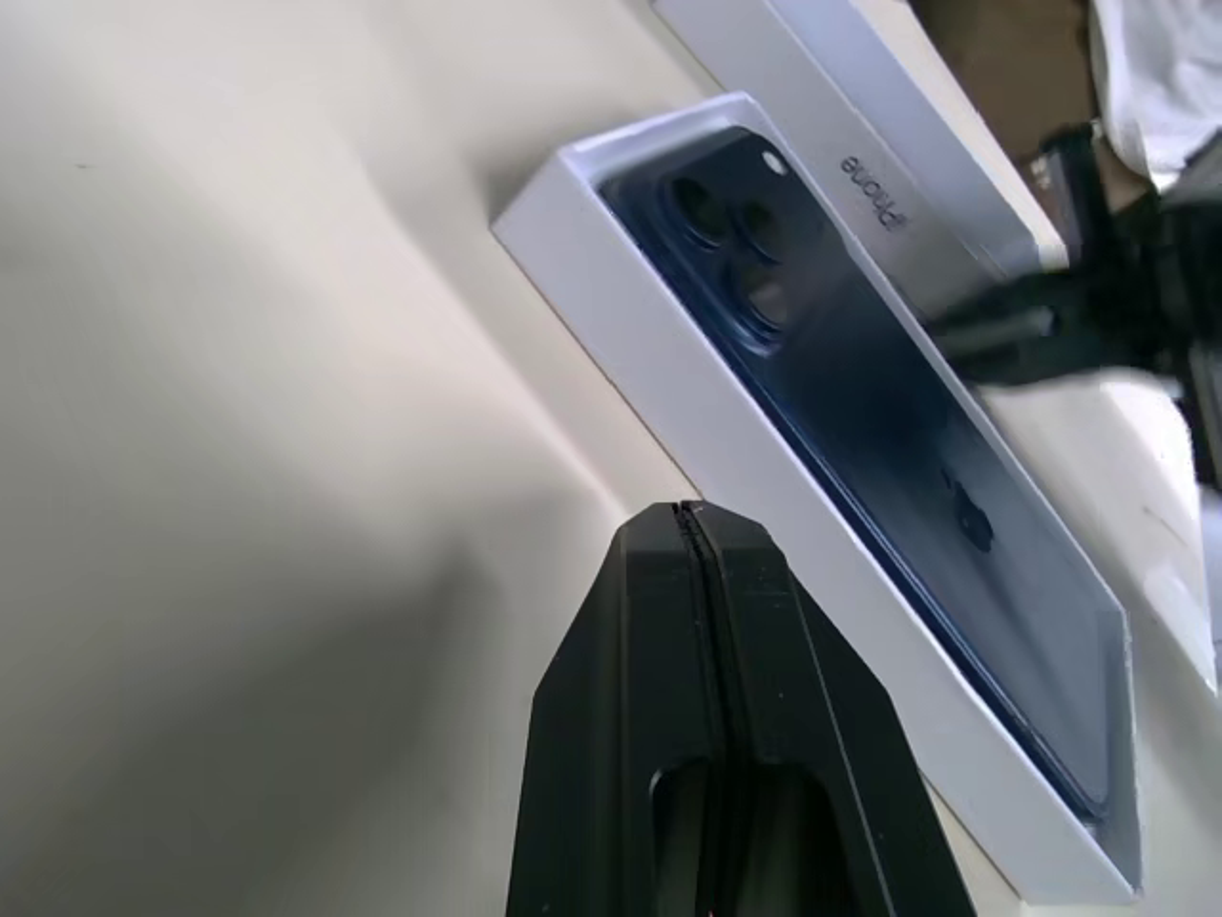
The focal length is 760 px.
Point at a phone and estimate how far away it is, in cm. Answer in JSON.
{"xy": [749, 249], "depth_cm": 14.8}
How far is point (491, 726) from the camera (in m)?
0.094
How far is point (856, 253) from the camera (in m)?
0.186
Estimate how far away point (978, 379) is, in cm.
22.0
